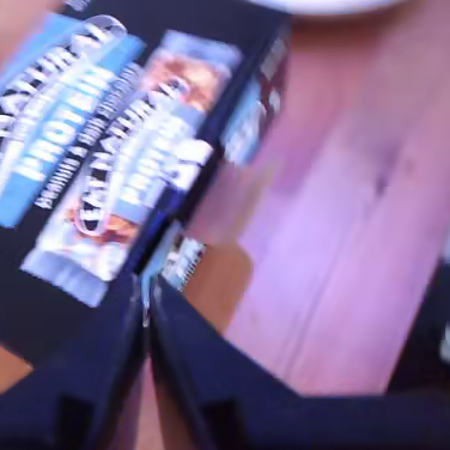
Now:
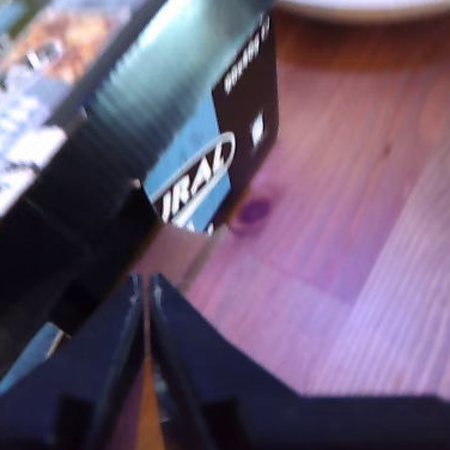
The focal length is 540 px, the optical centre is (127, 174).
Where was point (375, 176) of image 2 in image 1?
[312, 119]
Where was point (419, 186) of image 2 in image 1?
[339, 124]
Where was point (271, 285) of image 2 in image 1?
[245, 189]
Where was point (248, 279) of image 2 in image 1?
[230, 186]
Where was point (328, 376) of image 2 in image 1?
[280, 239]
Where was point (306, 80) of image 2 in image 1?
hidden
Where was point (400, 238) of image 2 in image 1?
[326, 157]
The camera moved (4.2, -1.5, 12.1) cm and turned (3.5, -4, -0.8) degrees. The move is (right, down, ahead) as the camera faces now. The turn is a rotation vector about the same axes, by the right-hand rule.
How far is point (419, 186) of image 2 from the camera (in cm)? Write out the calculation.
Match in image 1: (339, 124)
Lens distortion: small
With the camera's turn undone = (339, 124) rotated by (-3.5, 4, 0.8) degrees = (383, 159)
Disparity in x = 383 − 419 = -36 px
Pixels from centre = 383 − 127 = 256 px
Depth = (focal length × move right − pixels from centre × move ahead) / disparity = (540 × 4.2 − 256 × 12.1) / (-36) = (2268 − 3097.6) / (-36) = -829.6 / (-36) = 23.0 cm
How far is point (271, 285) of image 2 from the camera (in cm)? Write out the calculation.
Match in image 1: (245, 189)
Lens distortion: small
With the camera's turn undone = (245, 189) rotated by (-3.5, 4, 0.8) degrees = (285, 225)
Disparity in y = 225 − 285 = -60 px
Pixels from centre = 225 − 174 = 51 px
Depth = (focal length × move down − pixels from centre × move ahead) / disparity = (540 × (-1.5) − 51 × 12.1) / (-60) = (-810 − 617.1) / (-60) = -1427.1 / (-60) = 23.8 cm
